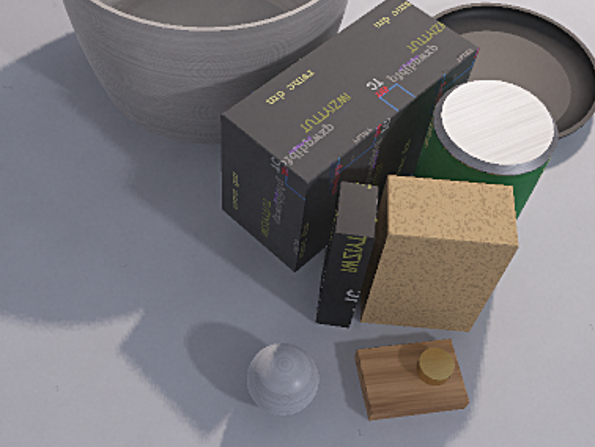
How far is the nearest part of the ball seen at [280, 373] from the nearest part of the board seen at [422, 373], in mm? 30 millimeters.
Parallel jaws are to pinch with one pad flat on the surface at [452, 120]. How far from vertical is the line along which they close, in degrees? 0°.
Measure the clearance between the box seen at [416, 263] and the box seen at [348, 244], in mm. 5 millimeters.
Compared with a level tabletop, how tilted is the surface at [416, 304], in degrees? 90°.
